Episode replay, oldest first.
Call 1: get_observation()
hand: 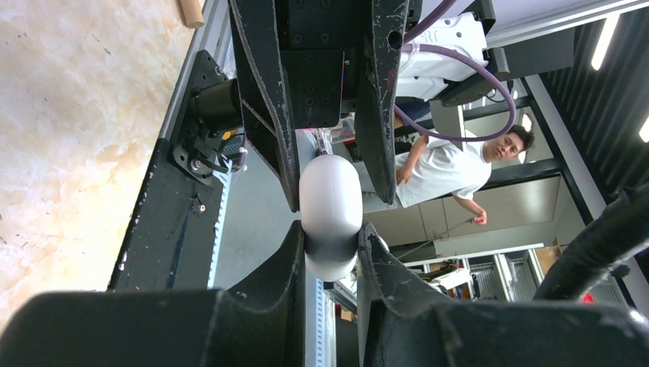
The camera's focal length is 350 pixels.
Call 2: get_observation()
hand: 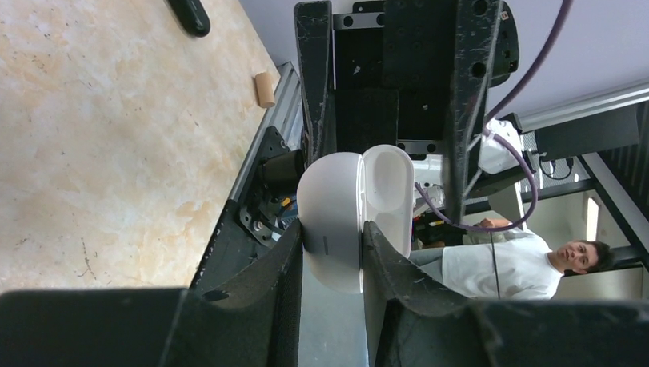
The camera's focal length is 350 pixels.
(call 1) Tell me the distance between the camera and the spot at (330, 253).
13.0 centimetres
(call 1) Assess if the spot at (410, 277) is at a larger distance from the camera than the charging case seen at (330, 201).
No
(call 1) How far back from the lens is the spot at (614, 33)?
311.9 centimetres
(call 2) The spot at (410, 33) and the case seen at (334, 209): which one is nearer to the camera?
The case seen at (334, 209)
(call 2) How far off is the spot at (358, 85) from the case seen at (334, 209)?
12.4 centimetres
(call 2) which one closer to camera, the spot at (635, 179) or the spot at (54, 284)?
The spot at (54, 284)
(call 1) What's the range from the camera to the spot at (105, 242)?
30.1 centimetres
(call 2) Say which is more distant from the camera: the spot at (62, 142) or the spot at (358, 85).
The spot at (62, 142)
